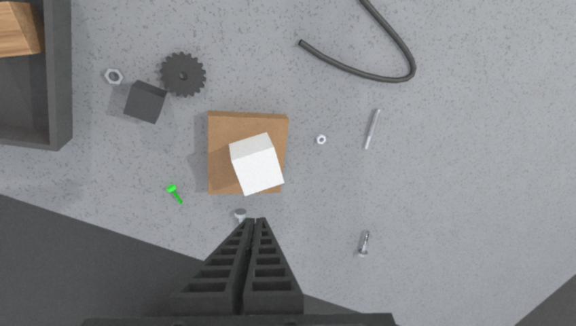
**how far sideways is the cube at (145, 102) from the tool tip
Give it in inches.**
left 4.3 in

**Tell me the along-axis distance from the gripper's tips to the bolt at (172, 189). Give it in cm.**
15.4 cm

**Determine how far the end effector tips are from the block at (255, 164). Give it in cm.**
12.2 cm

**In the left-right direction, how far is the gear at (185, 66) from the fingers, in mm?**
left 78 mm

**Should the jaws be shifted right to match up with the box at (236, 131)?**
no

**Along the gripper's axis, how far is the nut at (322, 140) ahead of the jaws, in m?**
0.197 m

